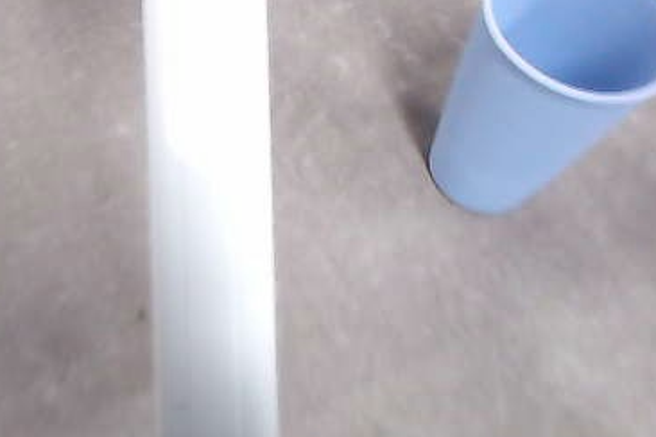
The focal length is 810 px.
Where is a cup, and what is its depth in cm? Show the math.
Pixel: (574, 42)
Opposite edges: (482, 4), (592, 143)
Size in pixels = √((592 − 482)² + (143 − 4)²) = 177 px
Actual size ≈ 7.6 cm
Distance from the camera = focal length × actual size / size in pixels = 810 × 7.6 / 177 = 34.8 cm
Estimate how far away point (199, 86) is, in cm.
11.4
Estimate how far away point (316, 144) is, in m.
0.43
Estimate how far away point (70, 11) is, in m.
0.45
